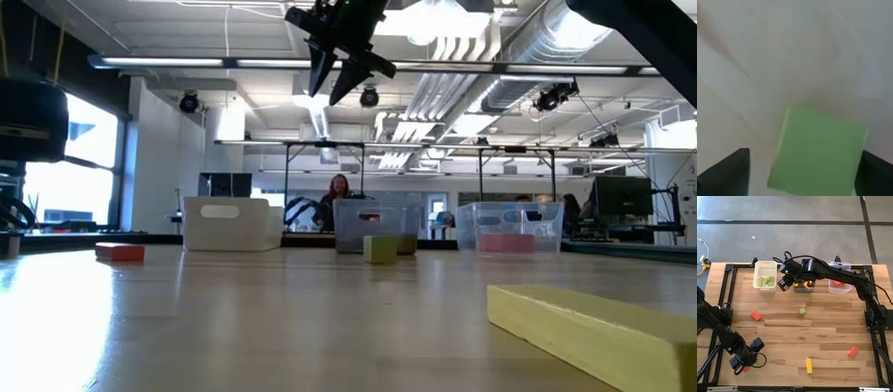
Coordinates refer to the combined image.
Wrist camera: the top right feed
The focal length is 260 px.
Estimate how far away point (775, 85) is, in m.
0.122
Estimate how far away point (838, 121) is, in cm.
9.2
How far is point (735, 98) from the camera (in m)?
0.123
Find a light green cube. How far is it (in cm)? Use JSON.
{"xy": [817, 156], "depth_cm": 9.2}
